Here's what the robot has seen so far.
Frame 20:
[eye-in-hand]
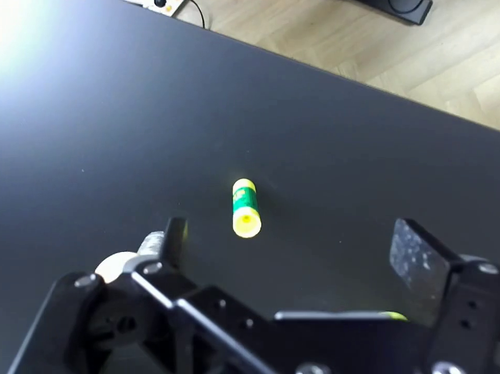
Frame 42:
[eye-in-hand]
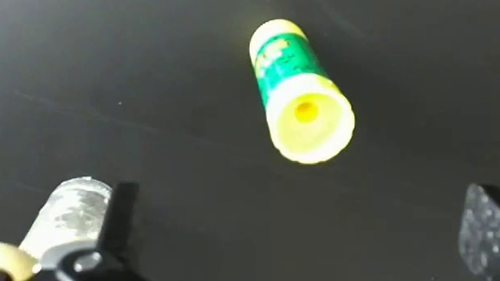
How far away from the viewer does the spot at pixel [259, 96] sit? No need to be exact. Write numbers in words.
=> Thirty-four centimetres
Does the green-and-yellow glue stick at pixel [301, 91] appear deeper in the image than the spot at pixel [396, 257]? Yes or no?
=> No
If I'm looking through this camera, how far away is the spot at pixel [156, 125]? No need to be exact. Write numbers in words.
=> Thirty-four centimetres
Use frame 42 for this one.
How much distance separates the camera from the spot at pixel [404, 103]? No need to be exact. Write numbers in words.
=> Thirty-four centimetres
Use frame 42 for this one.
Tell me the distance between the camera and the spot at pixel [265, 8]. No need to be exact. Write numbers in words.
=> Thirty-two centimetres
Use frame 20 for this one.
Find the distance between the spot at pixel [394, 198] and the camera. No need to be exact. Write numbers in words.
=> Fifty-three centimetres
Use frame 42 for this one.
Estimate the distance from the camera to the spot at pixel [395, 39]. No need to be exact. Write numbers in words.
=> Thirty-three centimetres
